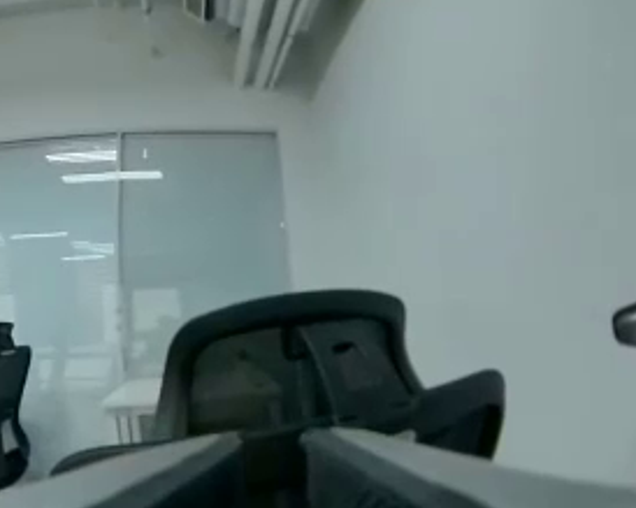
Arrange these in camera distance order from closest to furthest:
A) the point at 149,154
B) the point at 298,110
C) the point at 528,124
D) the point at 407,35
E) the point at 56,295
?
the point at 528,124 < the point at 407,35 < the point at 56,295 < the point at 149,154 < the point at 298,110

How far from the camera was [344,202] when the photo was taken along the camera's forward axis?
79.36 inches

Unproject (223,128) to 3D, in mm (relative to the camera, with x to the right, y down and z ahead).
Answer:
(-601, -834, 2178)

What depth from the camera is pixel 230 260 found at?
2.065 metres

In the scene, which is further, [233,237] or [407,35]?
[233,237]

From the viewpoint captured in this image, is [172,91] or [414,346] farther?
[172,91]

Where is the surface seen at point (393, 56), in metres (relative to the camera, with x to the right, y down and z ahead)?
(0.348, -0.860, 1.437)

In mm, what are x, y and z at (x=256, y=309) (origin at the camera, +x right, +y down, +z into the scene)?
(-59, 55, 335)

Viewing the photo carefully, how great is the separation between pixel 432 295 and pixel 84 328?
184.2 centimetres

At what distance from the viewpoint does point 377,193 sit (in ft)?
5.519

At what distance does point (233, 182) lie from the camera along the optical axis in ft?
7.056

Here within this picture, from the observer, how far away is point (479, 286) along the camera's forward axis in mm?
1098

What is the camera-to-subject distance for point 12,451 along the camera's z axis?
1.145m

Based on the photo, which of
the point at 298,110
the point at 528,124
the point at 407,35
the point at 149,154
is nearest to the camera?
the point at 528,124

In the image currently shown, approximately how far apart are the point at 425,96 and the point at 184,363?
4.269 ft

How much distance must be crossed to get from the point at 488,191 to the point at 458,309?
410 millimetres

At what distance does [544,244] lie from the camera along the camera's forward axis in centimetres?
86.5

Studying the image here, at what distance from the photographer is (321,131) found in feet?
7.486

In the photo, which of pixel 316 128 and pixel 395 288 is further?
pixel 316 128

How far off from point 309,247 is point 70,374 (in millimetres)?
1662

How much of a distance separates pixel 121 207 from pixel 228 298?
2.834 ft

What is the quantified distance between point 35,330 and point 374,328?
2.138 m

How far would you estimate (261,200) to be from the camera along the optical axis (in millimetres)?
2188
